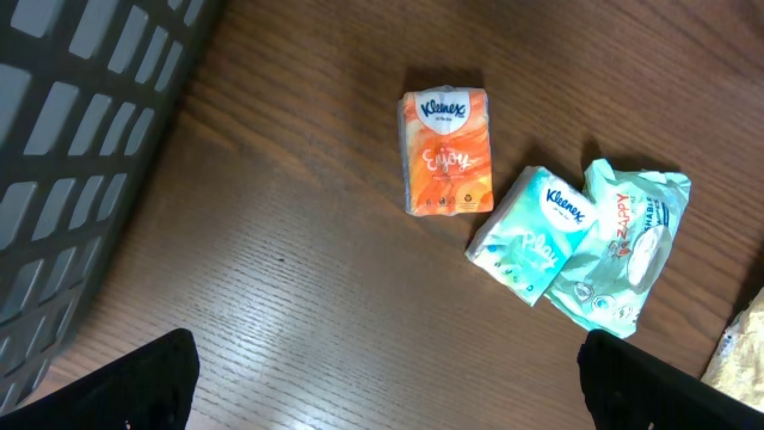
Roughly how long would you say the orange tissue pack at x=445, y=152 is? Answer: 7.7 cm
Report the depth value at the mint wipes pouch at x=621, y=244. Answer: 24.3 cm
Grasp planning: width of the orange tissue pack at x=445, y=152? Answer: 5.4 cm
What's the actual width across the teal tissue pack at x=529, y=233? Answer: 7.3 cm
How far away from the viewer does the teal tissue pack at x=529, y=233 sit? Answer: 23.9 cm
